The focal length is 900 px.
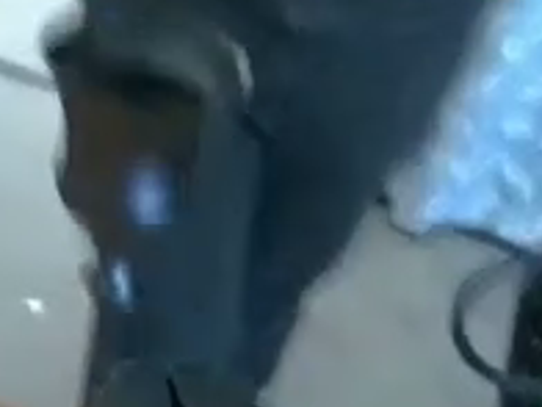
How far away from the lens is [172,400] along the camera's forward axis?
0.09m

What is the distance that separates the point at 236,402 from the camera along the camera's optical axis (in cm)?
9.3

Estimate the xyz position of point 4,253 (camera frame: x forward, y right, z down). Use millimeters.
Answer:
(1590, -490, 91)

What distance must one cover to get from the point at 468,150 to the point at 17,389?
3.610 feet

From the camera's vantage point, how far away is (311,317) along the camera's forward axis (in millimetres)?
1736

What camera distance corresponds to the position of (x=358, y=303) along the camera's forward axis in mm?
1806

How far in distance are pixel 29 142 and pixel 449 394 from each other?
3.223ft

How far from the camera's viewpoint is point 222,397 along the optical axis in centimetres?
9.3

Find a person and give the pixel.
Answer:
(355,45)

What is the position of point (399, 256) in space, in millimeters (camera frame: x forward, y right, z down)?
(1979, 258, 113)

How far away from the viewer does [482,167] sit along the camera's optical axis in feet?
6.64

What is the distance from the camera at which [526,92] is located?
192.3cm

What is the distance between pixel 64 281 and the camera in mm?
1563
